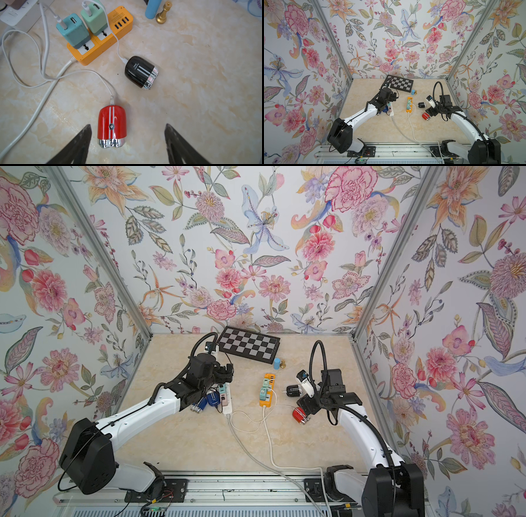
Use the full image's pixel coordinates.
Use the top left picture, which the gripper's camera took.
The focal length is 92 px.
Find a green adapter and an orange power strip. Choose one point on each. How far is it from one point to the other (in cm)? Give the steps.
Green adapter: pixel (95, 18), depth: about 16.4 cm
Orange power strip: pixel (102, 49), depth: about 22.0 cm
Offset across the image: about 3.6 cm
Depth offset = 22.0 - 16.4 = 5.6 cm
Total distance = sqrt(offset across the image^2 + depth offset^2) = sqrt(3.6^2 + 5.6^2) = 6.7 cm
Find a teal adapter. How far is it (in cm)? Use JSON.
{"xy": [72, 31], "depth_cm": 15.5}
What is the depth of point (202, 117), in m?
0.222
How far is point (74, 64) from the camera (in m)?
0.221
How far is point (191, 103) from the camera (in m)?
0.226
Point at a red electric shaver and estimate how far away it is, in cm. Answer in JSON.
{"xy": [112, 124], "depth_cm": 17.1}
